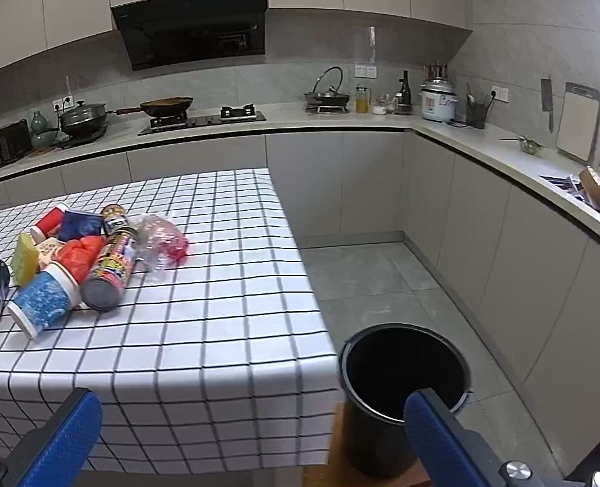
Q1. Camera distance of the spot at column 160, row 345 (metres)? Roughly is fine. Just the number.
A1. 0.35

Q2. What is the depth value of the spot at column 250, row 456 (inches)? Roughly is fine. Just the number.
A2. 15

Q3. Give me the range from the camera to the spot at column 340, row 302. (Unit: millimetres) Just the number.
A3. 1837

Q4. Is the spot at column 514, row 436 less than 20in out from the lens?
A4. Nope.

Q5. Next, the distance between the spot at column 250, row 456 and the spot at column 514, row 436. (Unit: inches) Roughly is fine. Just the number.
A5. 49

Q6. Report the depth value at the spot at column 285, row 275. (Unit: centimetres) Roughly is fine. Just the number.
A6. 47

